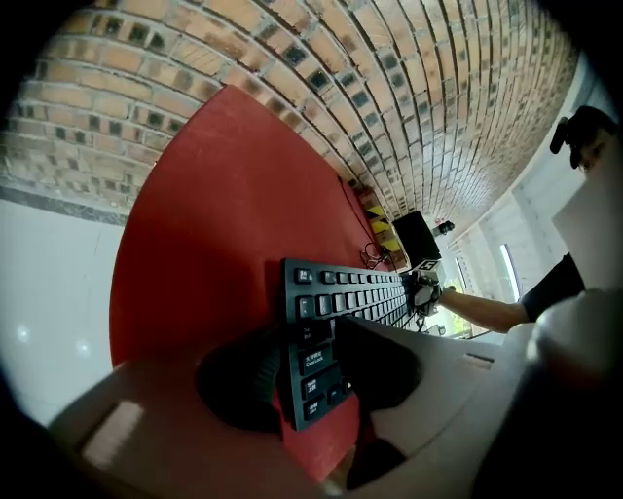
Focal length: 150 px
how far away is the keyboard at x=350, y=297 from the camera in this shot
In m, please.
0.135 m.
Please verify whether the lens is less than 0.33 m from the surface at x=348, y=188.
No.
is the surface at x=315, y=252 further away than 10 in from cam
No.
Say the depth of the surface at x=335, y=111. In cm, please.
31.1 cm.
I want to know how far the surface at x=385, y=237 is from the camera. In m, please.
0.559 m.
